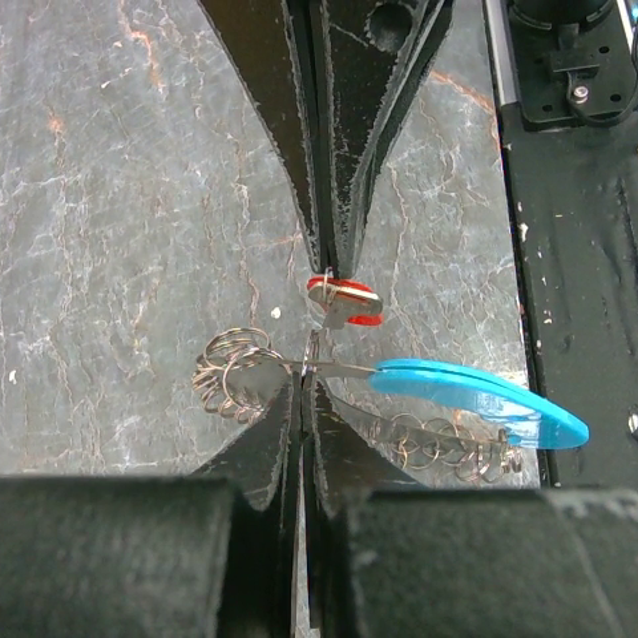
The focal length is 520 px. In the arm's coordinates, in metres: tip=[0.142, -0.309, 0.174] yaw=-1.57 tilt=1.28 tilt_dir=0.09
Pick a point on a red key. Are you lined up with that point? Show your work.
Red key: pixel (344, 294)
Going straight down, the gripper lands at: (387, 458)
Gap right in the image ~ 0.013 m (measured parallel to the ground, though from here the point appears left of the landing spot)
Gap up in the image ~ 0.026 m
Image right, in the arm's axes = (cos(yaw), sin(yaw)) = (cos(-1.57), sin(-1.57)) = (0.001, -1.000)
Image up, in the arm's axes = (-sin(yaw), cos(yaw)) = (1.000, 0.001)
Move = gap right * image right + gap up * image up = 0.013 * (0.001, -1.000) + 0.026 * (1.000, 0.001) = (0.026, -0.013) m
New position = tip + move = (0.142, -0.309) + (0.026, -0.013) = (0.168, -0.322) m
Length of the move = sqrt(0.026**2 + (-0.013)**2) = 0.029 m
Lined up (within 0.02 m)? 0.029 >= 0.02, so no
